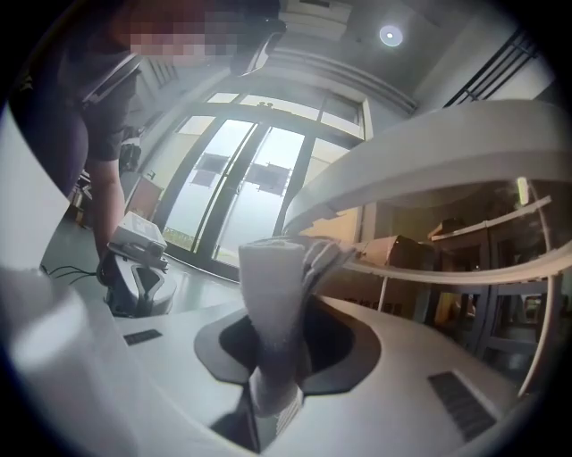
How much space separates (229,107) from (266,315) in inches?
128.17

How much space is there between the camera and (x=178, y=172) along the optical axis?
62.43 inches

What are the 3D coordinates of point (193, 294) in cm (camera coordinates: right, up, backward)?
(-63.4, -44.0, -74.0)

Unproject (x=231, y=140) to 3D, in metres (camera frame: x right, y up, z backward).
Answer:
(-0.904, 1.384, -1.815)

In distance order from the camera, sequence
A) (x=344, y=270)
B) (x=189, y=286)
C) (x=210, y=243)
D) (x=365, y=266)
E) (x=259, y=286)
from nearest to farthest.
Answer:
(x=259, y=286)
(x=365, y=266)
(x=344, y=270)
(x=189, y=286)
(x=210, y=243)

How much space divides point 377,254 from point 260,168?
1.70 meters

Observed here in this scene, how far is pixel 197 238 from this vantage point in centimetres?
143.3

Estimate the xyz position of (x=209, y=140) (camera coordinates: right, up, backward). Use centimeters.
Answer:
(-127.2, 141.8, -177.1)

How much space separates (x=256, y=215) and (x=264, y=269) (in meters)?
1.58

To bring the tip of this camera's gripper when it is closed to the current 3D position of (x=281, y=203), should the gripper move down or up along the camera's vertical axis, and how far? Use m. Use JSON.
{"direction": "up", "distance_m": 0.371}

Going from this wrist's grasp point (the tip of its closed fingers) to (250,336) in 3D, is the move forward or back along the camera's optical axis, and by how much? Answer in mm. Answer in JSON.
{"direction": "back", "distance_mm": 36}

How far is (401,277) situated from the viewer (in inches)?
16.83

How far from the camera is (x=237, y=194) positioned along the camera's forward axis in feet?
5.28

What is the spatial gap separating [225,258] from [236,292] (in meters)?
0.48

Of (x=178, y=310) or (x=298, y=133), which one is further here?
(x=298, y=133)

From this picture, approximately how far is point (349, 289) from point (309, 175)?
167.9 centimetres

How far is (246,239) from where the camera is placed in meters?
1.52

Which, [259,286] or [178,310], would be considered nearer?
[259,286]

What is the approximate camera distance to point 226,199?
1.56 meters

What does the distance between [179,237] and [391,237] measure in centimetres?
209.2

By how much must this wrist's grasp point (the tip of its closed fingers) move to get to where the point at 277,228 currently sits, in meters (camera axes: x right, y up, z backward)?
(-0.121, 0.046, -1.459)

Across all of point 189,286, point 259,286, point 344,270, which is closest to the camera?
point 259,286

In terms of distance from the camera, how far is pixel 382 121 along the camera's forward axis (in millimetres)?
1988

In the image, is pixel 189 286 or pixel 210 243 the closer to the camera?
pixel 189 286

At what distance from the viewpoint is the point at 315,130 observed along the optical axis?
2032 mm

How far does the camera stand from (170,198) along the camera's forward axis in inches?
58.60

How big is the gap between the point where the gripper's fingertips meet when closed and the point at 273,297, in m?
0.04
